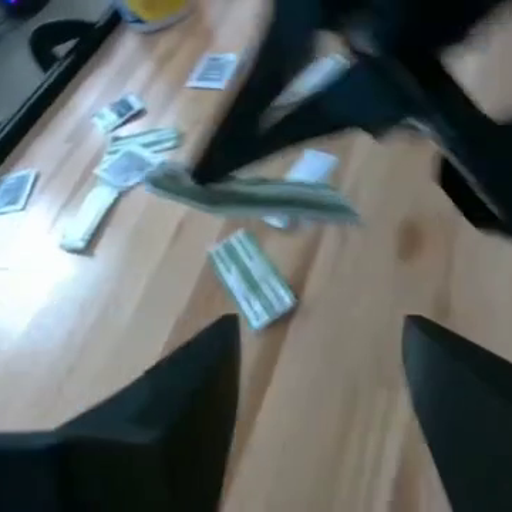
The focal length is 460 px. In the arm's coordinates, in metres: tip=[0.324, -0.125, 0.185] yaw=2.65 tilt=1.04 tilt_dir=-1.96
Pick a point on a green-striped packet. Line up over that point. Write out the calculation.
Green-striped packet: pixel (260, 292)
Where the gripper would land: (361, 504)
Gap right in the picture ~ -0.059 m
Gap up in the picture ~ 0.143 m
Picture right, in the arm's axes = (cos(yaw), sin(yaw)) = (cos(2.65), sin(2.65)) = (-0.882, 0.472)
Picture up, in the arm's axes = (-sin(yaw), cos(yaw)) = (-0.472, -0.882)
Move = gap right * picture right + gap up * picture up = -0.059 * (-0.882, 0.472) + 0.143 * (-0.472, -0.882) = (-0.015, -0.154) m
New position = tip + move = (0.324, -0.125) + (-0.015, -0.154) = (0.309, -0.279) m
Distance to move = sqrt((-0.015)**2 + (-0.154)**2) = 0.155 m
Lined up before moving (within 0.02 m)? 0.155 >= 0.02, so no
